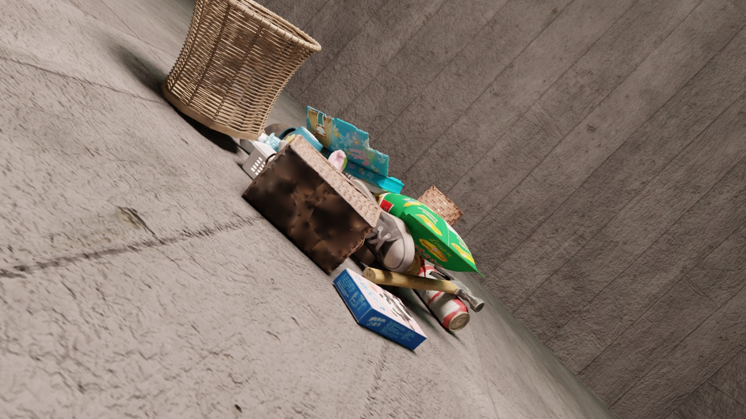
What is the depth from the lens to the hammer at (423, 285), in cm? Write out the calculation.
Edges: (364, 268), (483, 301)
Physical span across the line of sight ≈ 24.8 cm
Span in pixels = √((483 − 364)² + (301 − 268)²) = 123 px
Focal length ≈ 530 px
Distance from the camera = focal length × physical span / span in pixels = 530 × 24.8 / 123 = 106.9 cm
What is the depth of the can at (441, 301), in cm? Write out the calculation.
Edges: (420, 268), (465, 326)
Physical span across the line of sight ≈ 16.6 cm
Span in pixels = √((465 − 420)² + (326 − 268)²) = 73 px
Distance from the camera = focal length × physical span / span in pixels = 530 × 16.6 / 73 = 120.5 cm
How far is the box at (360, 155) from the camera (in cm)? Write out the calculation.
Edges: (310, 107), (398, 193)
Physical span across the line of sight ≈ 26.7 cm
Span in pixels = √((398 − 310)² + (193 − 107)²) = 123 px
Distance from the camera = focal length × physical span / span in pixels = 530 × 26.7 / 123 = 115.0 cm
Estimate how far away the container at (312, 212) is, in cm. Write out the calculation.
Edges: (267, 161), (361, 246)
Physical span across the line of sight ≈ 19.5 cm
Span in pixels = √((361 − 267)² + (246 − 161)²) = 127 px
Distance from the camera = focal length × physical span / span in pixels = 530 × 19.5 / 127 = 81.4 cm
